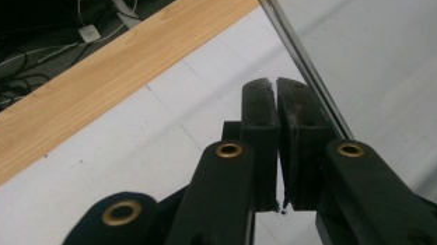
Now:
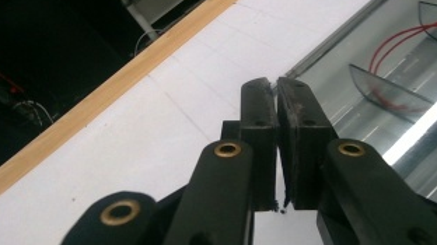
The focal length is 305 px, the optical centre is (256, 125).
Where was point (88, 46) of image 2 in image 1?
out of view
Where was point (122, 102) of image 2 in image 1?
[107, 126]
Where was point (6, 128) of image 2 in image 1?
out of view
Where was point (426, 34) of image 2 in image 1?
out of view
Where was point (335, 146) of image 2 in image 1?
on the gripper
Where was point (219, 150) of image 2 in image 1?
on the gripper
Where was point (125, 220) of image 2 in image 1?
on the gripper
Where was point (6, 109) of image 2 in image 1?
out of view
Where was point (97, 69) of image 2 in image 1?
[28, 9]
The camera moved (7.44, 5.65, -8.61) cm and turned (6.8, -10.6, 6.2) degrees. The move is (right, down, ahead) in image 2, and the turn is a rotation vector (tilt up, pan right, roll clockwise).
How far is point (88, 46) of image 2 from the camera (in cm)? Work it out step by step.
In image 1: out of view, so can't triangulate
Depth by eye ≈ 142.9 cm
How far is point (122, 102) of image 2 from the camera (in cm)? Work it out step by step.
In image 1: (107, 126)
Lens distortion: small
Corrected for the turn = (107, 126) rotated by (-6.8, 10.6, -6.2) degrees = (173, 173)
Disparity in y = 173 - 102 = 71 px
Pixels from centre = 173 - 125 = 48 px
Depth = (focal length × move down - pixels from centre × move ahead) / disparity = (305 × 5.65 - 48 × (-8.61)) / 71 = (1723.25 - (-413.28)) / 71 = 2136.53 / 71 = 30.1 cm
